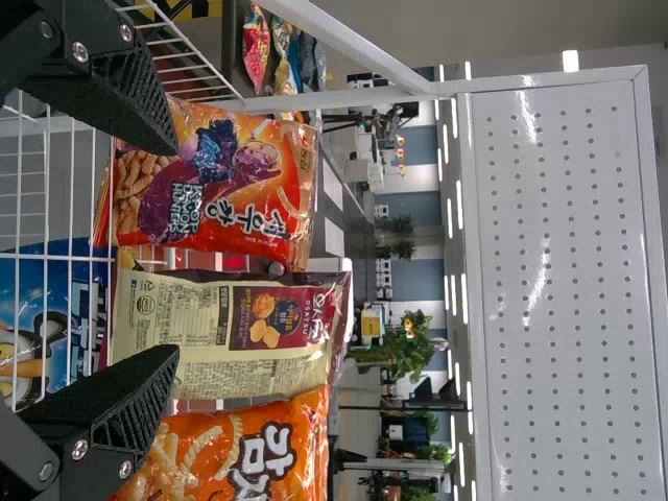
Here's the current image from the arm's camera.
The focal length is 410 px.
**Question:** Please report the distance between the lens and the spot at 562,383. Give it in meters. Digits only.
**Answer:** 0.413

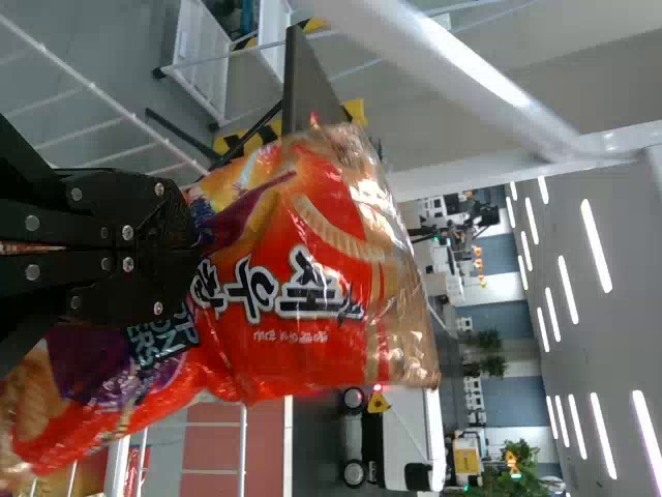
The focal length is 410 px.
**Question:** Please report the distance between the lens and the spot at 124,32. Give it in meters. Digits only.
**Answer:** 1.626

